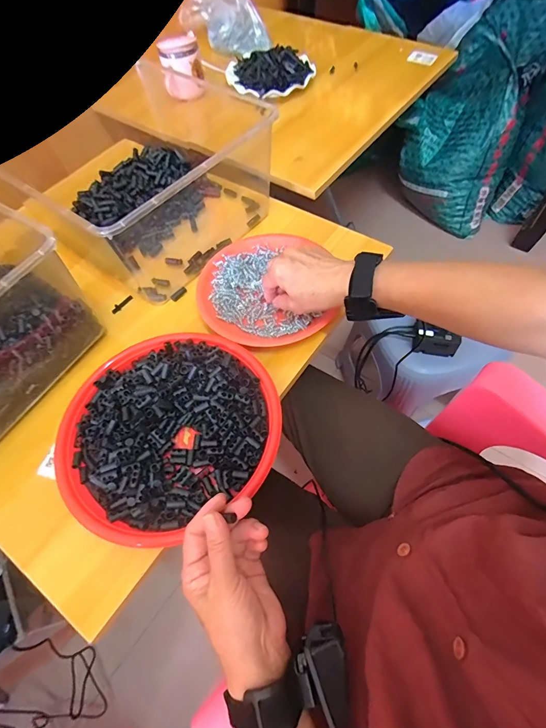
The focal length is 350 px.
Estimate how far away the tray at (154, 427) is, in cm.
39.2
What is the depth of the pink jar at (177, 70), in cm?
70.8
